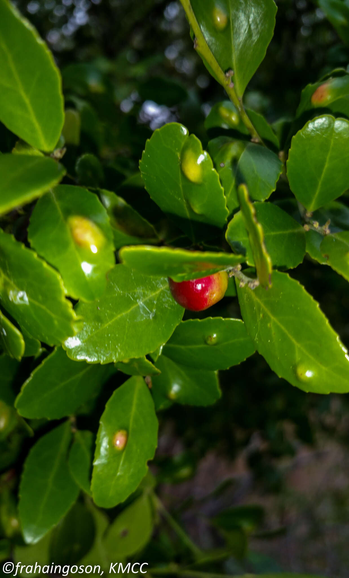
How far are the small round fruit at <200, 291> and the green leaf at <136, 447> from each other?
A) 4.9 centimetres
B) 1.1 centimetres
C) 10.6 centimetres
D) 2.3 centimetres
A) 4.9 centimetres
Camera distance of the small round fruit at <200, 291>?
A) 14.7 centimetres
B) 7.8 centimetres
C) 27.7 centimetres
A) 14.7 centimetres
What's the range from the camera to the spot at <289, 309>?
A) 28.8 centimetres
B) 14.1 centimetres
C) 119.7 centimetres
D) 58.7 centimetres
B) 14.1 centimetres
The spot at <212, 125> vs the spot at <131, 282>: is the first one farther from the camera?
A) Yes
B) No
A) Yes
